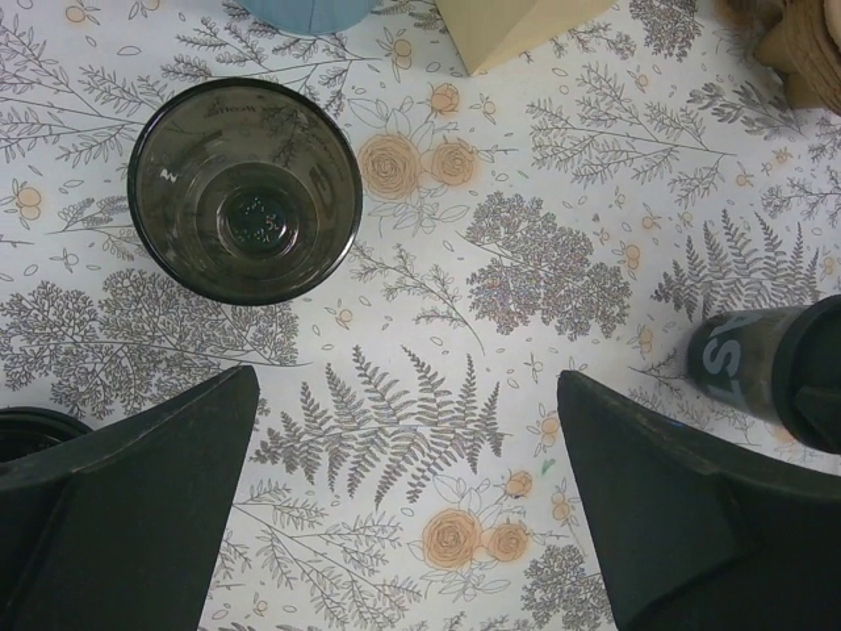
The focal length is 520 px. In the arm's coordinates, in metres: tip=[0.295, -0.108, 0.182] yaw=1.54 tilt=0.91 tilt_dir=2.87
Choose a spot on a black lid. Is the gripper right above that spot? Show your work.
Black lid: pixel (807, 367)
Spot straight below the gripper: (327, 349)
Offset right in the picture ≈ 0.244 m
Offset up in the picture ≈ -0.006 m
Picture right, in the arm's axes = (cos(yaw), sin(yaw)) = (cos(1.54), sin(1.54)) = (0.031, 1.000)
Picture up, in the arm's axes = (-sin(yaw), cos(yaw)) = (-1.000, 0.031)
Move = offset right · picture right + offset up · picture up = 0.244 · (0.031, 1.000) + (-0.006) · (-1.000, 0.031) = (0.014, 0.244) m
Goal = tip + move = (0.295, -0.108) + (0.014, 0.244) = (0.309, 0.136) m
Length of the move = √(0.014² + 0.244²) = 0.244 m
Lined up (within 0.02 m)? 0.244 ≥ 0.02, so no
